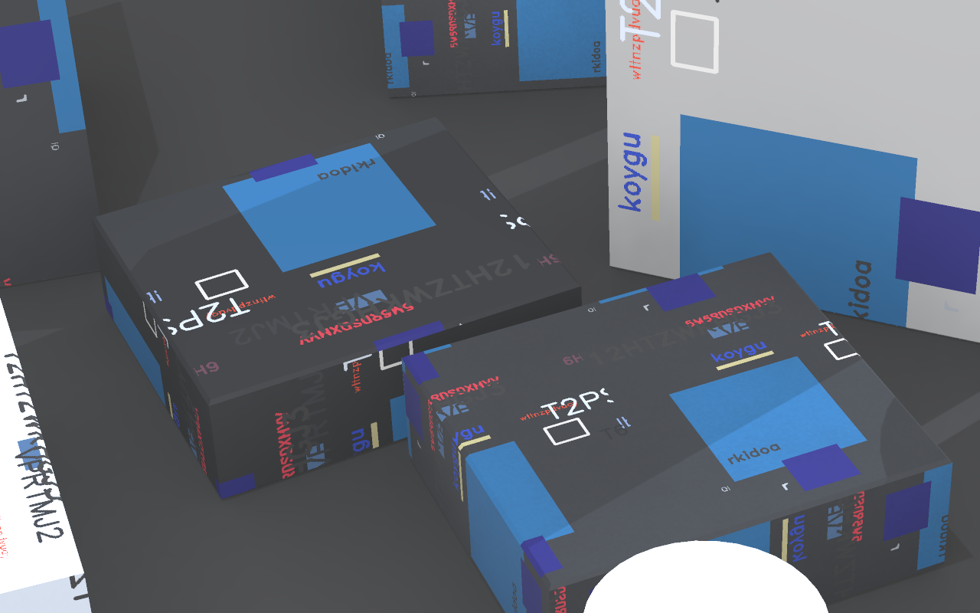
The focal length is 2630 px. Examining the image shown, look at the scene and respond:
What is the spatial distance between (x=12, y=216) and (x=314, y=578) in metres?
0.12

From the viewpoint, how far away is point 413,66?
653 mm

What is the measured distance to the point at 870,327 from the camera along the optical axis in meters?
0.58

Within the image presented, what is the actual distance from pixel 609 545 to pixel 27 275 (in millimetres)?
181

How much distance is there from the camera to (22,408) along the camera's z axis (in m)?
0.45

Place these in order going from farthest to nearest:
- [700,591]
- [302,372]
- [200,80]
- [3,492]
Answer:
[200,80] → [302,372] → [3,492] → [700,591]

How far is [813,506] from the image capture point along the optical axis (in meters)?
0.49

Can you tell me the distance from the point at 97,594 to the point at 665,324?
126 mm

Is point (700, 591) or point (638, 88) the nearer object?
point (700, 591)

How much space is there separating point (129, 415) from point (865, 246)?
6.39 inches

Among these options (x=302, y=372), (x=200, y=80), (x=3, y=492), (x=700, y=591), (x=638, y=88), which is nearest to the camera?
(x=700, y=591)

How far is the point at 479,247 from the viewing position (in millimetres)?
562

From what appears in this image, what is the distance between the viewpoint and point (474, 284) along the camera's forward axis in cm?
55.2

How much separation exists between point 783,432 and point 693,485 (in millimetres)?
23

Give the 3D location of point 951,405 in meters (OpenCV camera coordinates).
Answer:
(0.097, 0.021, 0.555)

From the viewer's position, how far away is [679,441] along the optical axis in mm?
506

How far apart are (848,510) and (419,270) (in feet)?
0.37

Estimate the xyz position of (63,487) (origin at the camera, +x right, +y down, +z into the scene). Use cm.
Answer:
(-8.8, 3.8, 54.6)

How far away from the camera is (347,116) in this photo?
653 millimetres

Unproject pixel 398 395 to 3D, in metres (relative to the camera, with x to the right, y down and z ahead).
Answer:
(-0.019, 0.018, 0.545)

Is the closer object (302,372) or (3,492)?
(3,492)

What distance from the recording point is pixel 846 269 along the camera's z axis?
0.57 metres
